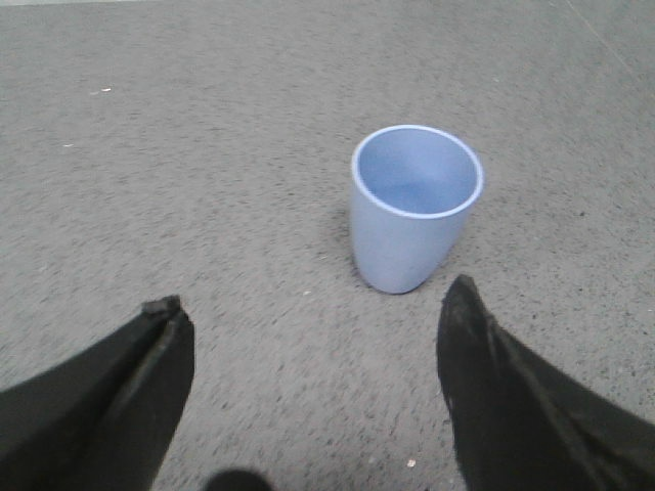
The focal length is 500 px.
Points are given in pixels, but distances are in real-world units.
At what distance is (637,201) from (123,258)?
16.80 inches

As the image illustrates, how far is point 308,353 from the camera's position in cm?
33.7

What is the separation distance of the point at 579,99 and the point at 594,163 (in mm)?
98

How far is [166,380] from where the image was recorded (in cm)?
9.5

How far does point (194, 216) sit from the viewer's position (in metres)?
0.41

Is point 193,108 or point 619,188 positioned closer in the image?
point 619,188

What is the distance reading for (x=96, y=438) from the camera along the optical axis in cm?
7.4

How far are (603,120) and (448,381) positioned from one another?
1.600ft

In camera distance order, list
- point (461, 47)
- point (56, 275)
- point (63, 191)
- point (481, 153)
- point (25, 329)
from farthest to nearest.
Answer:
point (461, 47), point (481, 153), point (63, 191), point (56, 275), point (25, 329)

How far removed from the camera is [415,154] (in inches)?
13.38

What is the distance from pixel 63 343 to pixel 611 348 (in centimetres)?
37.0

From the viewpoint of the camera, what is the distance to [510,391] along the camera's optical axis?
0.09 metres

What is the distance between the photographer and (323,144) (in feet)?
1.54

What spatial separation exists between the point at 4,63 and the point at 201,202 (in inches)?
11.79

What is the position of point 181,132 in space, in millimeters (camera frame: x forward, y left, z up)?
(474, 138, 85)

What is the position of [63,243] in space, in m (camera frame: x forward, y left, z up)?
(0.387, 0.203, -0.016)

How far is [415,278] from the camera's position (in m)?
0.34

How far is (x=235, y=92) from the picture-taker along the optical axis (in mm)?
515

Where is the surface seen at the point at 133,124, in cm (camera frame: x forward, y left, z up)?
(47.9, 18.5, 9.3)

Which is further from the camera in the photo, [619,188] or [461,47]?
[461,47]

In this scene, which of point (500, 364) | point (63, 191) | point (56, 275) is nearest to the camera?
point (500, 364)

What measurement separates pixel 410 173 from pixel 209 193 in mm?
175

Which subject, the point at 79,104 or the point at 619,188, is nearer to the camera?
the point at 619,188
